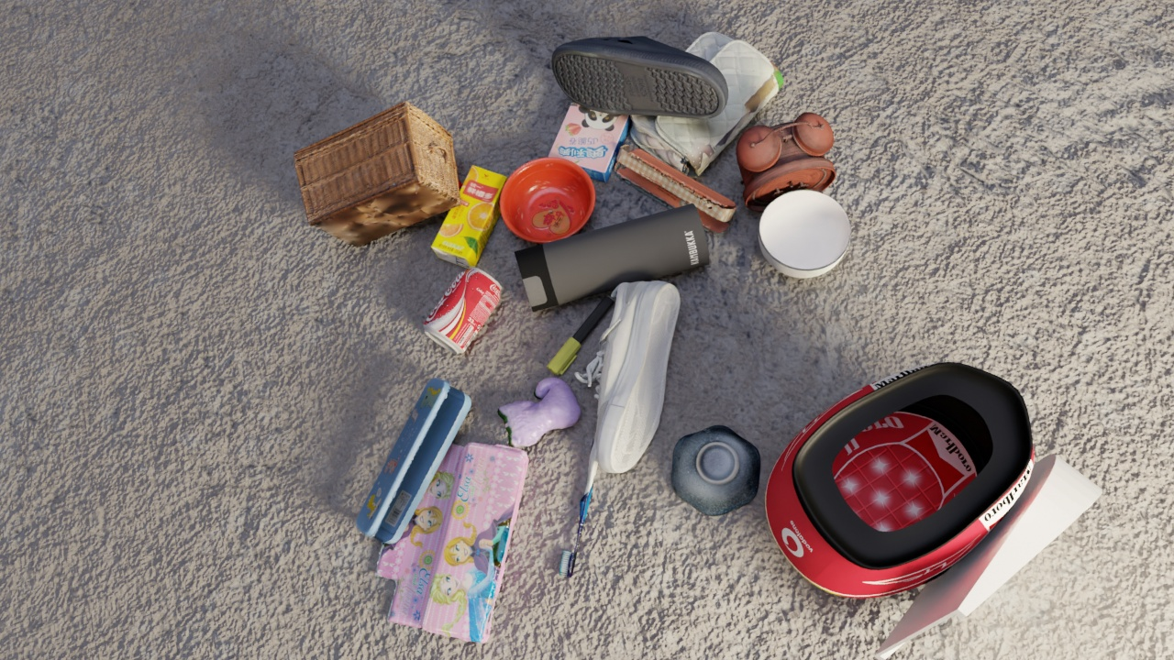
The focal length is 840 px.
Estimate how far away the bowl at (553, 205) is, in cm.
114.7
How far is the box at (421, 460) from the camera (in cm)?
103.1
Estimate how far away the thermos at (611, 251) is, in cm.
108.9
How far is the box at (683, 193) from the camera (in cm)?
114.4
